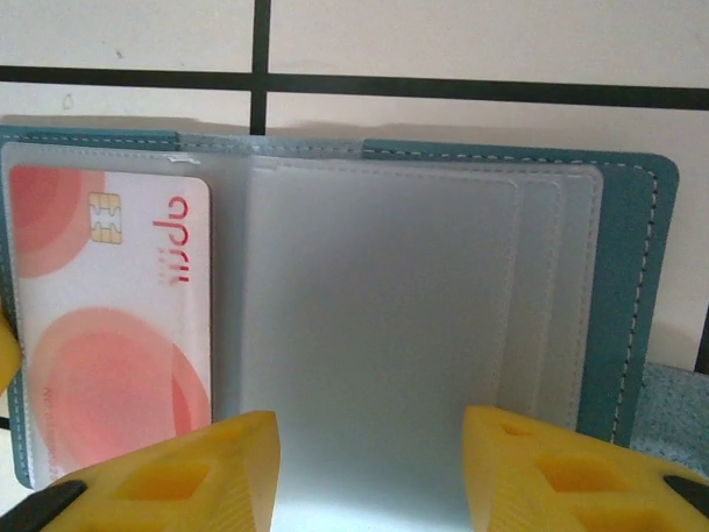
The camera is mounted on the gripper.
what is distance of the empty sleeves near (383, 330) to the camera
Somewhere near 10.0 centimetres.
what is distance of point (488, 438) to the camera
Somewhere near 7.6 centimetres.
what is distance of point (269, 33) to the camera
Somewhere near 10.1 centimetres.
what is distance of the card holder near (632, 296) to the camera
Somewhere near 9.1 centimetres.
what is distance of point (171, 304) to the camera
Somewhere near 10.8 centimetres.
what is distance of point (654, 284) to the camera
Somewhere near 9.0 centimetres.
